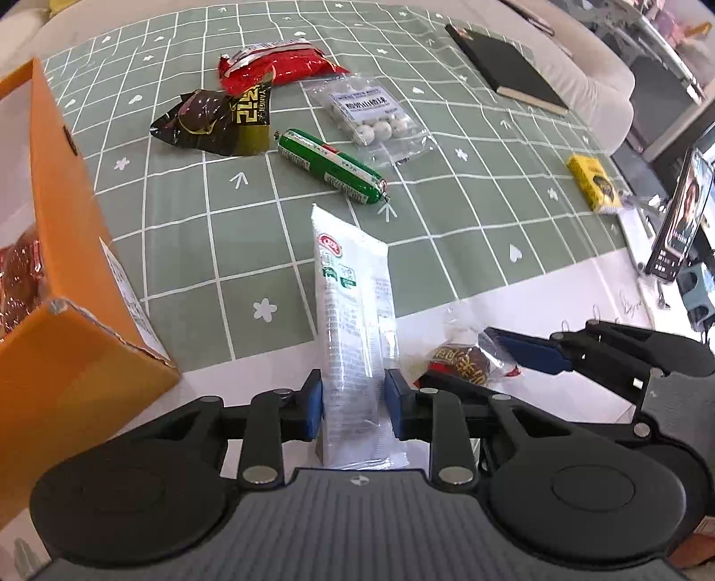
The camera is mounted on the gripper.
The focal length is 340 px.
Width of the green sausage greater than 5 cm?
Nope.

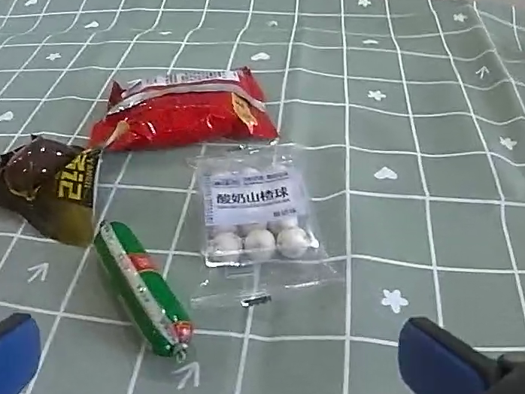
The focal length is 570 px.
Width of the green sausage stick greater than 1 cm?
Yep.

